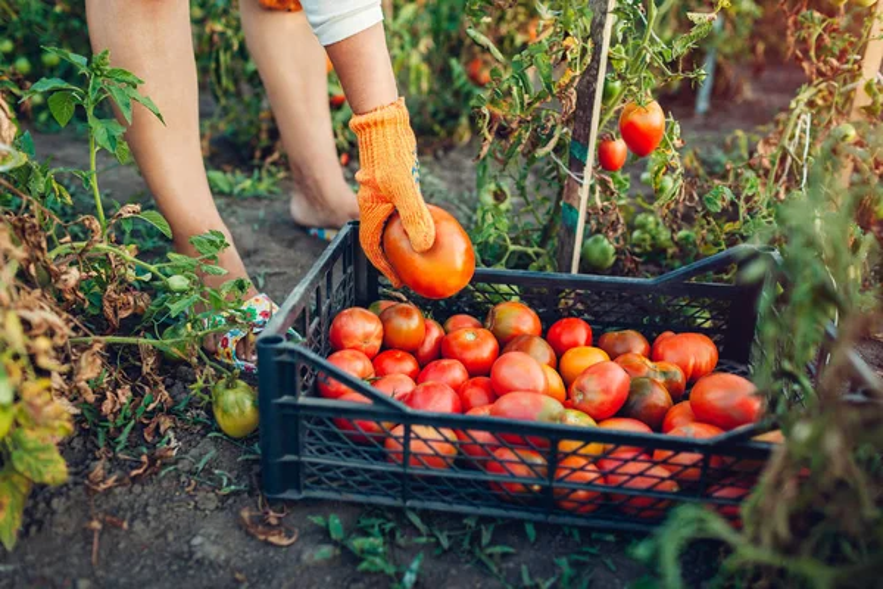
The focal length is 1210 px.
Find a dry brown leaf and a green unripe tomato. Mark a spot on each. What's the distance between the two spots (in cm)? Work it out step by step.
Dry brown leaf: pixel (267, 529), depth ≈ 118.0 cm
Green unripe tomato: pixel (234, 408), depth ≈ 128.0 cm
Gap across the image ≈ 11.9 cm
Depth gap = 128.0 - 118.0 = 10.0 cm
Straight-line distance = √(gap across the image² + depth gap²) = √(11.9² + 10.0²) = 15.5 cm
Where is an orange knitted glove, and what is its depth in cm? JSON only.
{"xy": [389, 183], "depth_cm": 129.2}
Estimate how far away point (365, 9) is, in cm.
128.3
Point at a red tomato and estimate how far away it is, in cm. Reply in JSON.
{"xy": [434, 261], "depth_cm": 127.7}
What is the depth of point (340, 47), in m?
1.294
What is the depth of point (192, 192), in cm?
144.3
